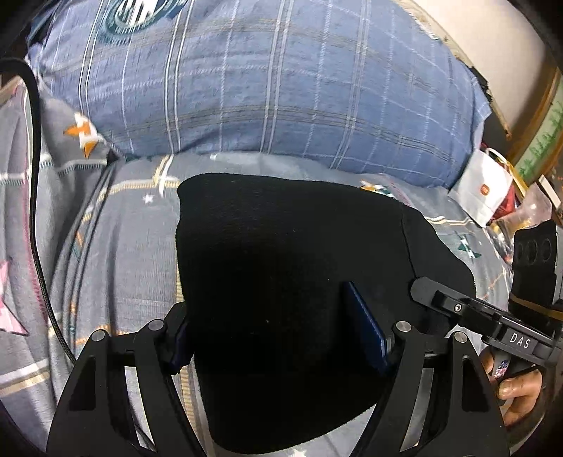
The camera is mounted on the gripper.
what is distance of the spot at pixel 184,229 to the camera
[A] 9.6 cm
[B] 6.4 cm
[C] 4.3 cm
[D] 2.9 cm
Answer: A
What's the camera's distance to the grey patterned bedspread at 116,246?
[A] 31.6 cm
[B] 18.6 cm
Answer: B
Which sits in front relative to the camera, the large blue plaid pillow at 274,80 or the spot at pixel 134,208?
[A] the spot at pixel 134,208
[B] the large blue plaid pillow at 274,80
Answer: A
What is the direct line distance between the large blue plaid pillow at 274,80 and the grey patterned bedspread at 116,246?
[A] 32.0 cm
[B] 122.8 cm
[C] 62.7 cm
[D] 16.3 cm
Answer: A
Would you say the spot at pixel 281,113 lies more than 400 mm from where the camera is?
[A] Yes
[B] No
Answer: B
